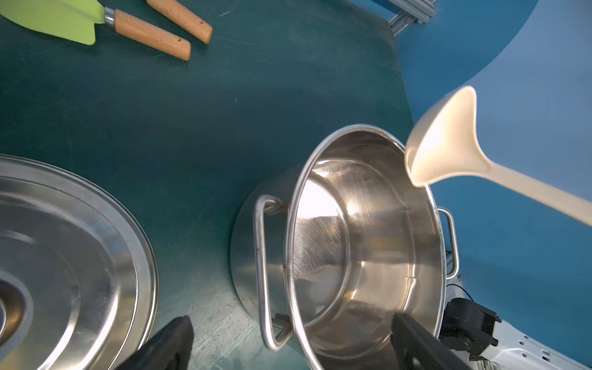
1. Is the pot at (346, 262) at a distance of less than 20 cm from the tips of the gripper fingers? Return a boolean.
false
2. On which side, left or right, of the fingers is the lid at (79, 280)?
I'd say left.
3. What's the distance to the lid at (79, 280) from the camera position, in cm?
About 20 cm.
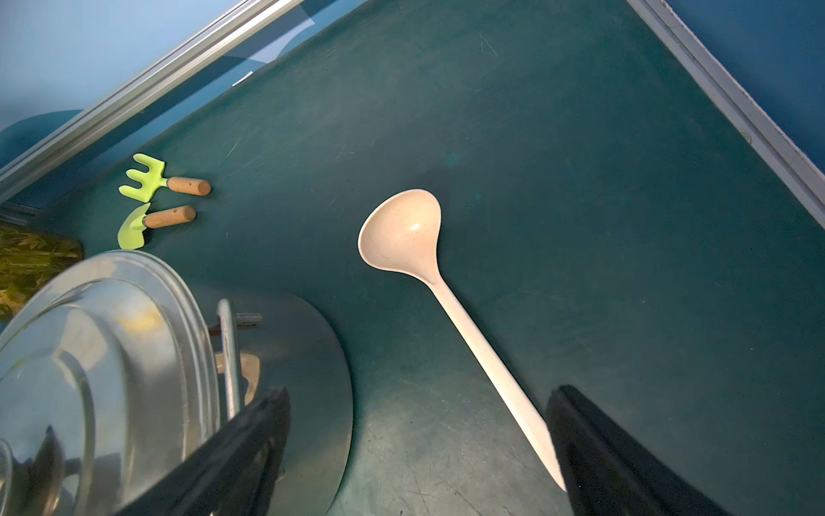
4. Is the lid at a distance of less than 40 cm from the tips of the gripper fingers? Return a boolean.
true
